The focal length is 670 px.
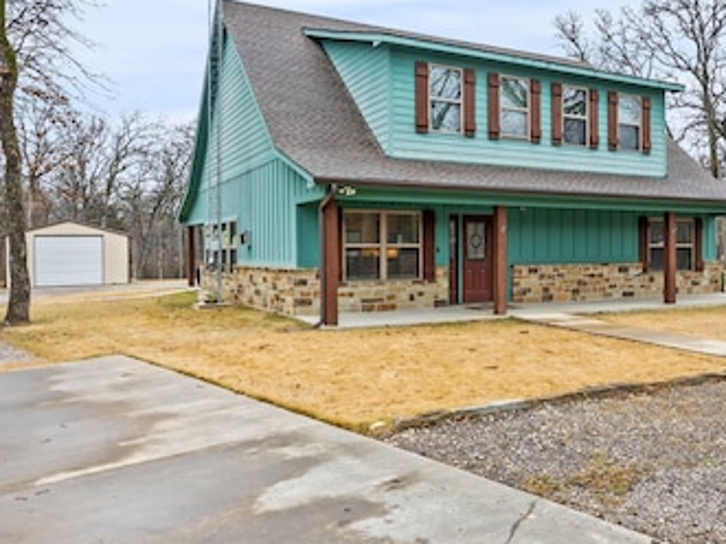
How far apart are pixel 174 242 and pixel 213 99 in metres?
27.9

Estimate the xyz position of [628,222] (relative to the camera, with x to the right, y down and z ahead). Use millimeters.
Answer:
(6121, -1131, 14669)

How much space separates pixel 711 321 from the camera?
1113cm

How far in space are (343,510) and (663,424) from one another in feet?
9.15

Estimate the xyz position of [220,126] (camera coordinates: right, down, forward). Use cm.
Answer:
(-331, -352, 1654)

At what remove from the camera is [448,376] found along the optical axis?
7.04m

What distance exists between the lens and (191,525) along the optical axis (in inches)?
139

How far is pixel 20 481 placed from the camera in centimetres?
441

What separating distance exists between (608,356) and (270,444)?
4766 mm

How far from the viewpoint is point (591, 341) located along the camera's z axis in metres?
9.21

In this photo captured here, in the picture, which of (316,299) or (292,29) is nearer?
(316,299)

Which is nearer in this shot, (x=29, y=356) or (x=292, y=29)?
(x=29, y=356)

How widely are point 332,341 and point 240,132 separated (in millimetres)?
7091

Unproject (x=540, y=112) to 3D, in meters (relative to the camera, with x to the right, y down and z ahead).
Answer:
(3.82, -3.42, 13.80)

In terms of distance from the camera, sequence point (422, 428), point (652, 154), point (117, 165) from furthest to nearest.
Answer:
1. point (117, 165)
2. point (652, 154)
3. point (422, 428)

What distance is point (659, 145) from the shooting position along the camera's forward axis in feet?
50.1

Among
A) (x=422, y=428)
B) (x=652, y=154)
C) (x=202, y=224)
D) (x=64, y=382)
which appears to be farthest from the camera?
(x=202, y=224)

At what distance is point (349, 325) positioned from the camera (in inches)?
430

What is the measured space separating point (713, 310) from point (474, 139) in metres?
6.00

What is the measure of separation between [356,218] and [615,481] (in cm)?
903

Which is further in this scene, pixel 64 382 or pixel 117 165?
pixel 117 165

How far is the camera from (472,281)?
13.6 m

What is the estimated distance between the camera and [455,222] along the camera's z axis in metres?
13.3
